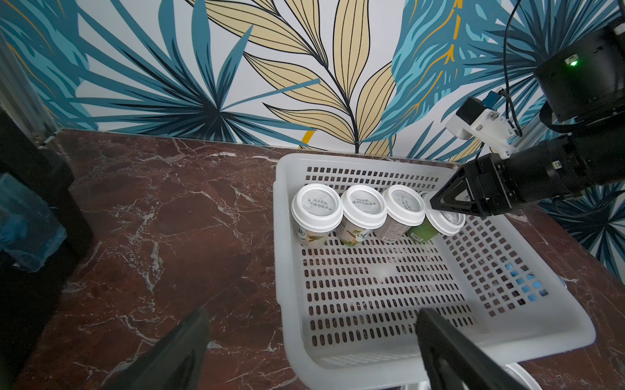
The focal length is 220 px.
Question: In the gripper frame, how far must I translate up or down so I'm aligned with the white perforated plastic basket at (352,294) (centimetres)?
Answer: It's 16.9 centimeters down.

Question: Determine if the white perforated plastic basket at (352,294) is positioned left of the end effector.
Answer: No

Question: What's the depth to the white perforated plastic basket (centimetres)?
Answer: Depth: 30.8 centimeters.

